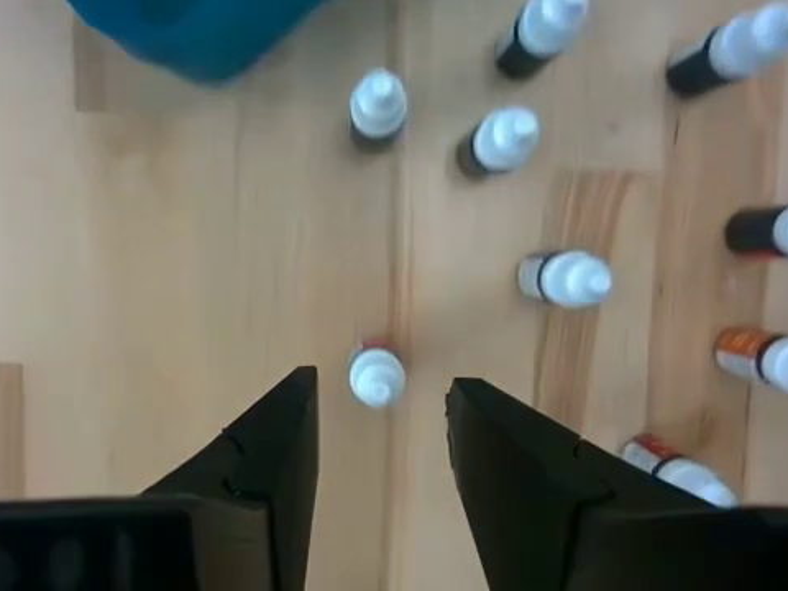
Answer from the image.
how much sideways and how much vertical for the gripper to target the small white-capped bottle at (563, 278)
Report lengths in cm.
right by 5.8 centimeters; up by 0.6 centimeters
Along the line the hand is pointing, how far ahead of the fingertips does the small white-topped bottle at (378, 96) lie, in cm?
6.6 centimeters
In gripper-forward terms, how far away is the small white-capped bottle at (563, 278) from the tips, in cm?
5.9 centimeters
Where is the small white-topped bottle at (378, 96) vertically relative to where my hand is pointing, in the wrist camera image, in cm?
up by 5.9 centimeters
